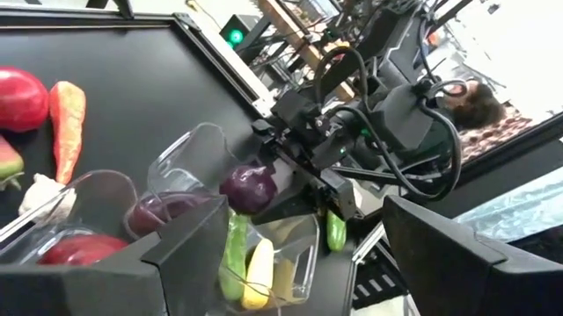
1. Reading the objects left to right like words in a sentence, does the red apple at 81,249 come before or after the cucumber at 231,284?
before
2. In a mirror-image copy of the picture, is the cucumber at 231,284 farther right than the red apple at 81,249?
no
